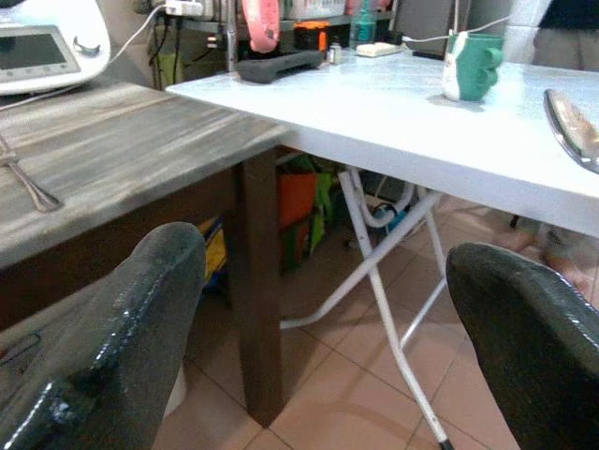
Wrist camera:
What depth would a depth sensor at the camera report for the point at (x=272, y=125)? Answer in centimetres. approx. 52.4 cm
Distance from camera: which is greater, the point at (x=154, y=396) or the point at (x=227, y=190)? the point at (x=227, y=190)
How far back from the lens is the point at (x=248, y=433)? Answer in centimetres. approx. 87.3 cm
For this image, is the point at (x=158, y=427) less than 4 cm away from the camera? no
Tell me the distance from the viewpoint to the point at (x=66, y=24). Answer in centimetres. approx. 64.9 cm
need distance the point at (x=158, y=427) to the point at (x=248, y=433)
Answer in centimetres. approx. 91.5 cm
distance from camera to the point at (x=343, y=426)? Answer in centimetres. approx. 89.0 cm
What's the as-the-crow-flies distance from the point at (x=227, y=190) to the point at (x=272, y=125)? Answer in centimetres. approx. 11.4 cm
